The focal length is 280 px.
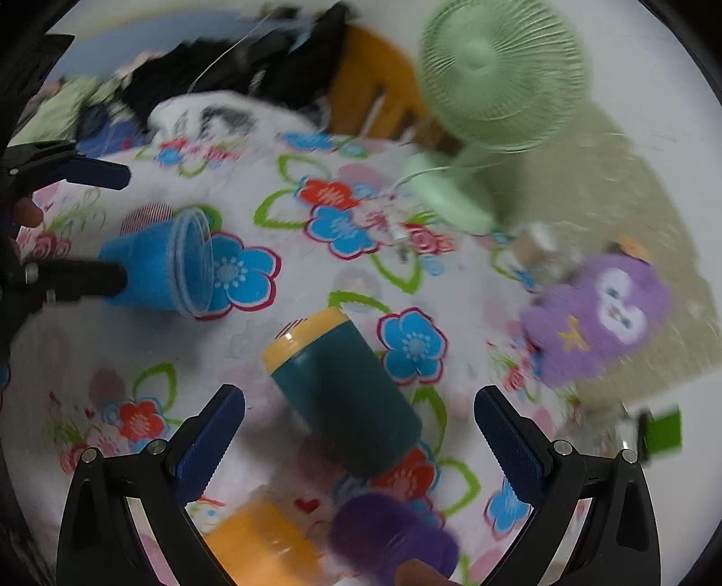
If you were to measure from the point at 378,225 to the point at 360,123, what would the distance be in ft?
1.753

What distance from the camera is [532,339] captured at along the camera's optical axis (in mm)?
313

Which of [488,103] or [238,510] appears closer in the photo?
[238,510]

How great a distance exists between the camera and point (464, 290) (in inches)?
12.12

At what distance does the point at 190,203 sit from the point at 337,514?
0.303 m

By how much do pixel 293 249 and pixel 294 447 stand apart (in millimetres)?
168

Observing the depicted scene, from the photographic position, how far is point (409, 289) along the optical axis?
27.7 cm

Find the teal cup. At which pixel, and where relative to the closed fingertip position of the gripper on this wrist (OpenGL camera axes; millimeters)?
[344,392], offset (-9, -12, -27)

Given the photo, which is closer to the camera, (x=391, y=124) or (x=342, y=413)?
(x=342, y=413)

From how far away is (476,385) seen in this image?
25.9cm

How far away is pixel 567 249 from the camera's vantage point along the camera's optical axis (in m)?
0.328

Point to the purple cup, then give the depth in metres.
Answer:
(387, 536), 0.112 metres

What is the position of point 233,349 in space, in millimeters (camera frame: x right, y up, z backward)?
(-94, -30, -190)

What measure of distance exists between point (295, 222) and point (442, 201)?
20.8 centimetres

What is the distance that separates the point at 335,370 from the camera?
0.158 meters

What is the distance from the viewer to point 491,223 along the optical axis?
378mm

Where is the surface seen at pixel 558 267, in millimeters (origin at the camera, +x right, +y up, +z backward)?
(311, 63, -347)

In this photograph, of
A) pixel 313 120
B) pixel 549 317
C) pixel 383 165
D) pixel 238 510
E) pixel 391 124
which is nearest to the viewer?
pixel 238 510

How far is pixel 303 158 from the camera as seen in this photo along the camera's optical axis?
12.06 inches

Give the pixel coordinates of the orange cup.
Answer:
[261, 541]
